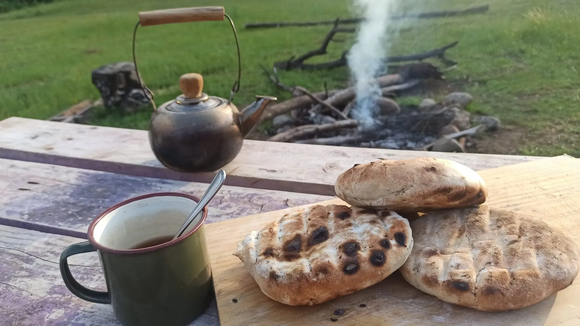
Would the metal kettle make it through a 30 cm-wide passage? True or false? True
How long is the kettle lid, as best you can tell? Looks like 8.6 cm.
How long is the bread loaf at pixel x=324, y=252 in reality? I make the bread loaf at pixel x=324, y=252 about 15.0 cm.
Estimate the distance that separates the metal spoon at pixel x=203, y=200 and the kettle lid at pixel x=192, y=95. I get 25.3 cm.
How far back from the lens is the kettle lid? Around 67.8 cm.
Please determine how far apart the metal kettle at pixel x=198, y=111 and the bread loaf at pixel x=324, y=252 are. About 29.3 cm, straight-line.
